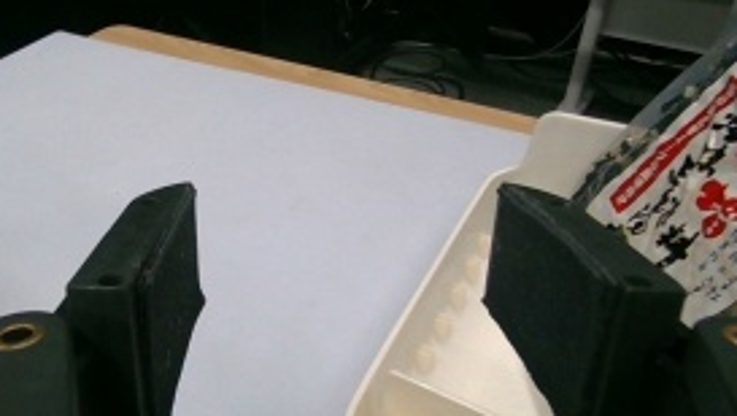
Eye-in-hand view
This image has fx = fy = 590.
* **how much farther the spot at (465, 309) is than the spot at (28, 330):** 0.290 m
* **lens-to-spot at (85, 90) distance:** 0.572 m
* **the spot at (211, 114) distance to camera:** 0.534 m
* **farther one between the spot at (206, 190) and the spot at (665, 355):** the spot at (206, 190)
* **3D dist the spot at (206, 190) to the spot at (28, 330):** 0.393 m
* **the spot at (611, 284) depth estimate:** 0.076 m
